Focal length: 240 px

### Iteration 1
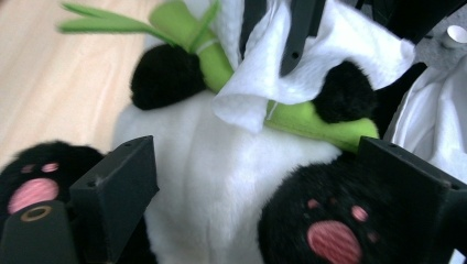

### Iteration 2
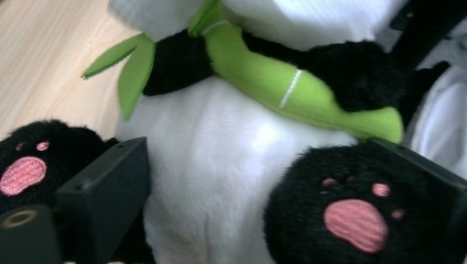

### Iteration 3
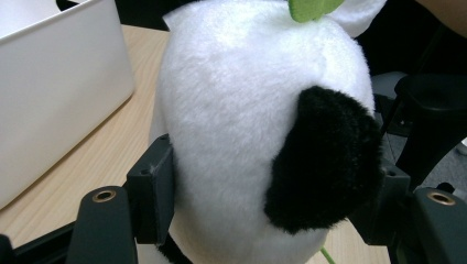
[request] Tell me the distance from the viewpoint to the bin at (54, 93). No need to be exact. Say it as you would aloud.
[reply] Two hundred thirty-five millimetres
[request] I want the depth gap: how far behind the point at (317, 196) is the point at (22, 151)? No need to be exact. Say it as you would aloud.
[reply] One hundred fifty-nine millimetres
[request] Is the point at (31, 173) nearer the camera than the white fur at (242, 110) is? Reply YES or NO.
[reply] NO
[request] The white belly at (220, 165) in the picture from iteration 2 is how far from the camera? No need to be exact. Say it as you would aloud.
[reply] Ninety-one millimetres
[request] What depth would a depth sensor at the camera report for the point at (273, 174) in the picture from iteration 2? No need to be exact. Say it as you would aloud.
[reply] Eighty-seven millimetres
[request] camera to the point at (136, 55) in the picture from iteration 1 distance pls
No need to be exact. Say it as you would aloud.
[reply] Two hundred twenty-nine millimetres
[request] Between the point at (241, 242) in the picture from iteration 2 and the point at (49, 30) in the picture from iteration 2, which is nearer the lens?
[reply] The point at (241, 242) in the picture from iteration 2
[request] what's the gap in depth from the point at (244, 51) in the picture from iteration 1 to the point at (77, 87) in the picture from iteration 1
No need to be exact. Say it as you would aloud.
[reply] One hundred one millimetres
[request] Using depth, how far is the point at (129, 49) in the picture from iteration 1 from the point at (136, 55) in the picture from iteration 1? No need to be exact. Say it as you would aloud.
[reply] Ten millimetres
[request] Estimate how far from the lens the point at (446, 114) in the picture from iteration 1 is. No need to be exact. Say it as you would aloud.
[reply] Two hundred sixty-eight millimetres
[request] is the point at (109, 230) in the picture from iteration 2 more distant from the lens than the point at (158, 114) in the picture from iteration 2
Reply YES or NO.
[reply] NO
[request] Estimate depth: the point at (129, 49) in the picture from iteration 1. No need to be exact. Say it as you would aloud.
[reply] Two hundred thirty-one millimetres
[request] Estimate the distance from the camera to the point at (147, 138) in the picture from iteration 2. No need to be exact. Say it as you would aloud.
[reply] One hundred seven millimetres
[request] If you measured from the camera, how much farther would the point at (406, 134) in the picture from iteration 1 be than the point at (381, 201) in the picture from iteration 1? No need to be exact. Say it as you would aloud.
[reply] Two hundred twenty-two millimetres
